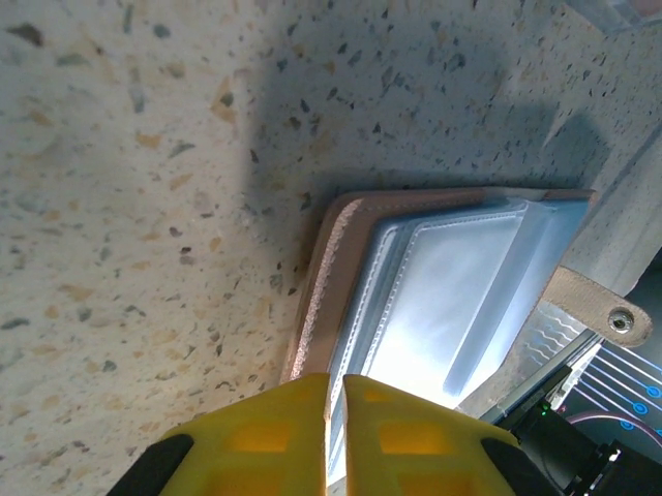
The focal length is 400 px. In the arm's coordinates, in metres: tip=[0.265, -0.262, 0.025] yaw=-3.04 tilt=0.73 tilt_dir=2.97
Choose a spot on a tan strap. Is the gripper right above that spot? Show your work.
Tan strap: at (619, 320)
Going straight down, the gripper lands at: (315, 373)
Gap right in the image ≈ 0.143 m
Gap up in the image ≈ -0.055 m (as if seen from straight overhead; perspective puts the point's pixel above the landing spot)
Image right, in the arm's axes = (cos(yaw), sin(yaw)) = (cos(-3.04), sin(-3.04)) = (-0.995, -0.101)
Image up, in the arm's axes = (-sin(yaw), cos(yaw)) = (0.101, -0.995)
Move = gap right × image right + gap up × image up = 0.143 × (-0.995, -0.101) + (-0.055) × (0.101, -0.995) = (-0.148, 0.040) m
Target = tip + move = (0.265, -0.262) + (-0.148, 0.040) = (0.117, -0.222) m
Distance to move = √((-0.148)² + 0.040²) = 0.153 m
Lined up (within 0.02 m)? 0.153 ≥ 0.02, so no
